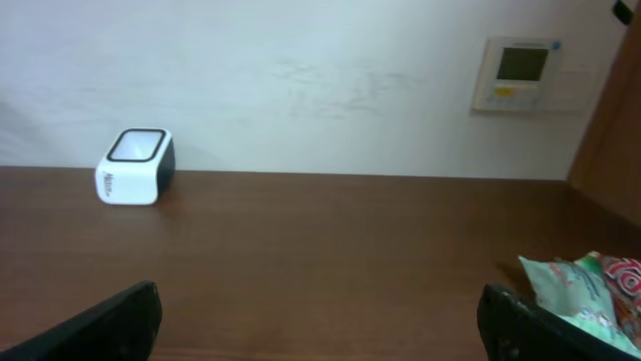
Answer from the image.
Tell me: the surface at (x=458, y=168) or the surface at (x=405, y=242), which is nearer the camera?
The surface at (x=405, y=242), by the look of it.
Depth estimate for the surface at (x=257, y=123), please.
60.3 cm or so.
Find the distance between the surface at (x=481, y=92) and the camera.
58.9 cm from the camera.
